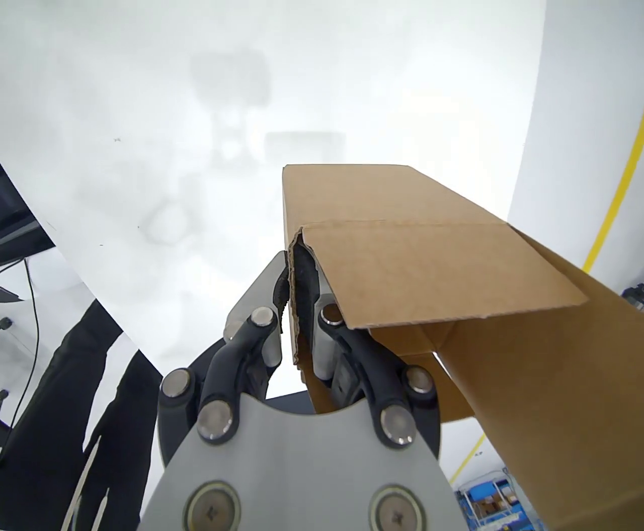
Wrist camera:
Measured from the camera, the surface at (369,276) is 8.3 centimeters away.
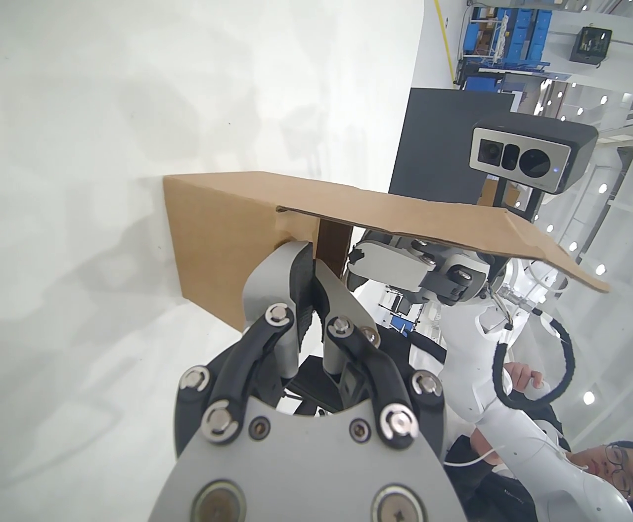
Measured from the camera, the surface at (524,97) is 512.0 centimeters away.
